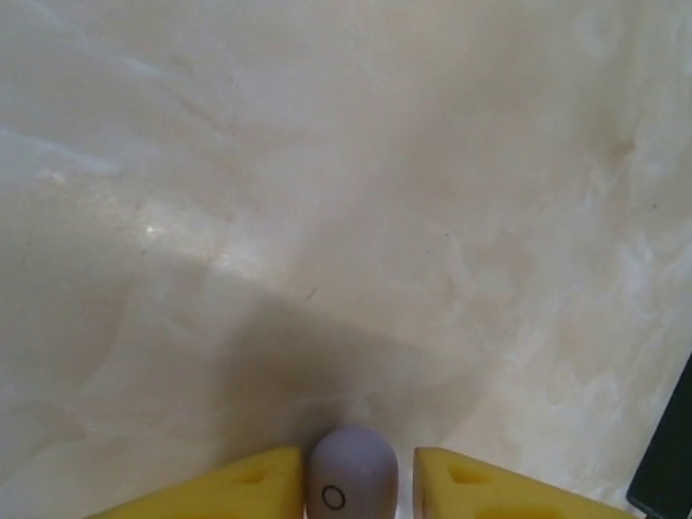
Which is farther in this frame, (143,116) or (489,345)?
(489,345)

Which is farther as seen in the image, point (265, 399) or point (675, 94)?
point (675, 94)

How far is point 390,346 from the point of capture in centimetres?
10.1

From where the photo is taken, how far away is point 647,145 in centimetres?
13.3

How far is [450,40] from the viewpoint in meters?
0.091

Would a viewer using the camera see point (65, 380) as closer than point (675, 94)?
Yes

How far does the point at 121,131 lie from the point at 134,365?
0.030 meters

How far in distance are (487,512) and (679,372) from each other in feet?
0.470

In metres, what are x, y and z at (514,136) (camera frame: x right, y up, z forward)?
(0.032, 0.023, 0.106)

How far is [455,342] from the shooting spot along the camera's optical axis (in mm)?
111

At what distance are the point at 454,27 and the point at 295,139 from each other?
3.5 centimetres

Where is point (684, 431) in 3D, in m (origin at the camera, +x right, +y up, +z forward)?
(0.108, -0.055, 0.174)

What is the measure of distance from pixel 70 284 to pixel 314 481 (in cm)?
4.9

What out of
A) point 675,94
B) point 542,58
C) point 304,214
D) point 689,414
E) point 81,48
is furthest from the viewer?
point 689,414

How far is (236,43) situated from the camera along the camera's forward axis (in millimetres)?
72

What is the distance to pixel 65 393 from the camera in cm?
7.1

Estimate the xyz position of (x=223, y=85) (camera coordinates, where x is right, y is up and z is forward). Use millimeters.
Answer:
(-16, 22, 72)

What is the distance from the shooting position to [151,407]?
78 mm

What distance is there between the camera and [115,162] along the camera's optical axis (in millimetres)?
67

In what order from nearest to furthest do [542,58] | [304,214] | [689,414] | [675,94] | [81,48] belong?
[81,48] → [304,214] → [542,58] → [675,94] → [689,414]

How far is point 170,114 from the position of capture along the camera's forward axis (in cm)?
7.0

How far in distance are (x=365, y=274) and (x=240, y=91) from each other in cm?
3.6
